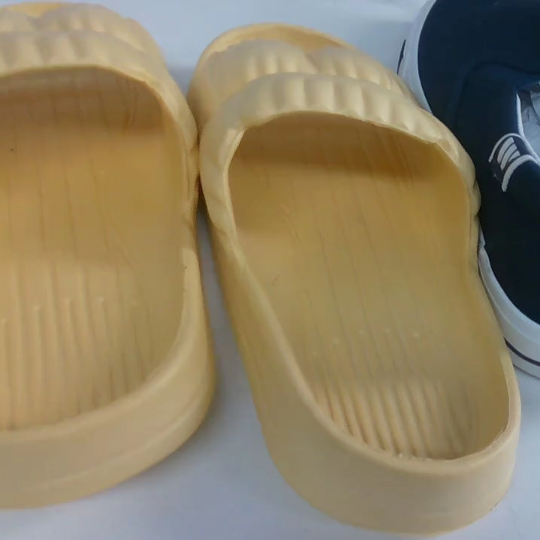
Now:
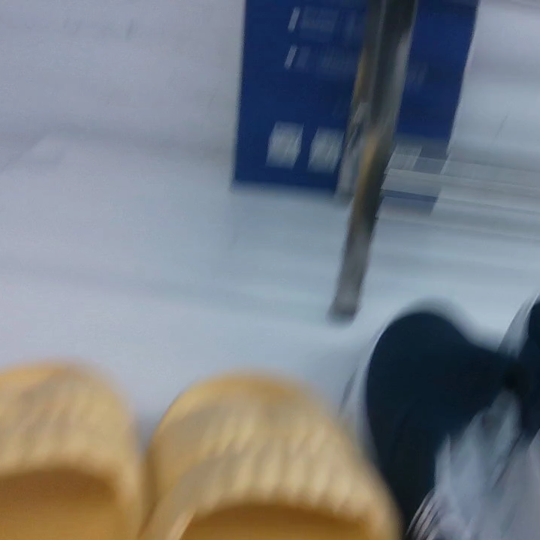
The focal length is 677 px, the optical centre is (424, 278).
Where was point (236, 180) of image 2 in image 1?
out of view
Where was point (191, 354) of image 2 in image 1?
[223, 14]
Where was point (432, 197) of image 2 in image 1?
out of view
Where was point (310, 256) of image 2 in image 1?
out of view
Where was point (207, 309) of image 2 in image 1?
out of view
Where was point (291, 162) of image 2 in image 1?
out of view
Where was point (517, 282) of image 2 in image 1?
out of view
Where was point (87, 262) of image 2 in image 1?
out of view
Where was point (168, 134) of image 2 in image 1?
out of view
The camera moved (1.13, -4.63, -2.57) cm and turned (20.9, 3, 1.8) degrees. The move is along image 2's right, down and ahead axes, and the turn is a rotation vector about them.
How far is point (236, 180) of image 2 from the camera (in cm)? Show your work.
Match in image 1: out of view, so can't triangulate
Estimated depth ~ 64.5 cm
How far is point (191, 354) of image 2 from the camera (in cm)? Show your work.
Match in image 1: (223, 14)
Lens distortion: small
Corrected for the turn = (223, 14) rotated by (-20.9, -3, -1.8) degrees = (195, 278)
Parallax in y = 278 - 354 = -76 px
Pixels from centre = 278 - 278 = 0 px
Depth = (focal length * move down - pixels from centre * move ahead) / parallax = (677 * (-4.63) - 0 * (-2.57)) / (-76) = (-3134.51 - 0) / (-76) = -3134.51 / (-76) = 41.2 cm
